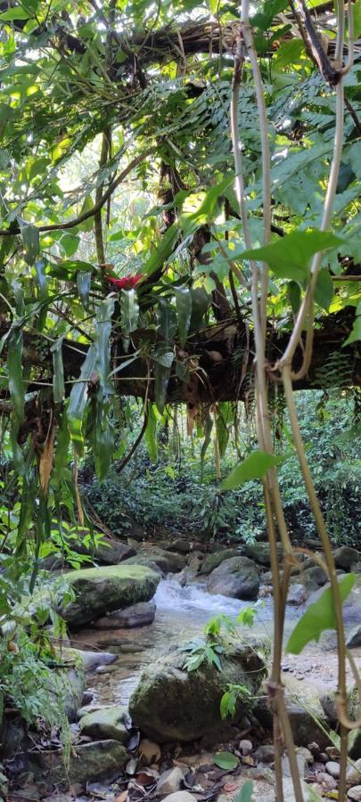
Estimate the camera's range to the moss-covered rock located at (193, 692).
158 in
